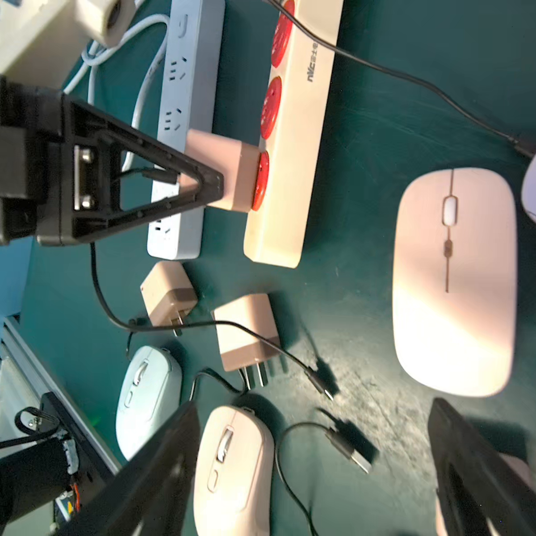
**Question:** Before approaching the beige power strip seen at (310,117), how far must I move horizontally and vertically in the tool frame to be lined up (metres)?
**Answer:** 0.001m to the right / 0.076m up

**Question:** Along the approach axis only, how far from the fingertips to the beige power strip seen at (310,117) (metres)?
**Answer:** 0.139m

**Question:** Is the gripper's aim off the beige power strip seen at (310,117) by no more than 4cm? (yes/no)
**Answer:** no

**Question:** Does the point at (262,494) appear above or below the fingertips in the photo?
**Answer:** below

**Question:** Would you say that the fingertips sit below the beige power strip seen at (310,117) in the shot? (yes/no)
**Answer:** yes

